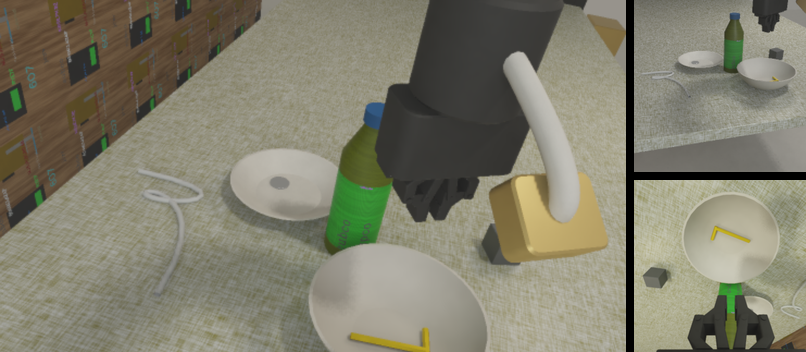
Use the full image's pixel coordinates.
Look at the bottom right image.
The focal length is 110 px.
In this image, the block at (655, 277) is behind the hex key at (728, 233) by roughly 51mm.
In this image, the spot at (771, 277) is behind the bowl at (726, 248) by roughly 38mm.
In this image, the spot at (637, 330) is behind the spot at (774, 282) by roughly 209mm.
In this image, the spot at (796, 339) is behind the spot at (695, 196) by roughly 451mm.
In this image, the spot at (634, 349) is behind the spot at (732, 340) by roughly 439mm.
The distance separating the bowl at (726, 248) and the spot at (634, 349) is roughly 737mm.
